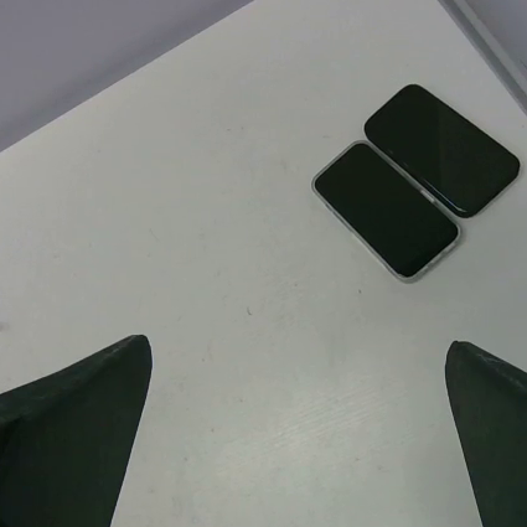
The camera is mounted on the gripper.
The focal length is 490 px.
[request] how wide the phone seen at (463, 166) is? Reply in plain English.
[reply] The width across the phone seen at (463, 166) works out to 7.6 cm.
[request] Distance of the phone seen at (463, 166) from the lens? Reply in plain English.
[reply] The z-distance from the camera to the phone seen at (463, 166) is 45.2 cm.
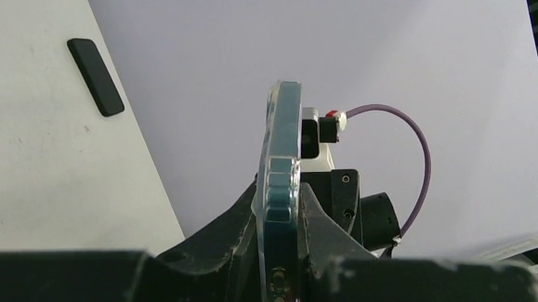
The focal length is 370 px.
[request] Distance of the phone from the lens? Reply in plain English.
[reply] The z-distance from the camera to the phone is 67.4 cm.
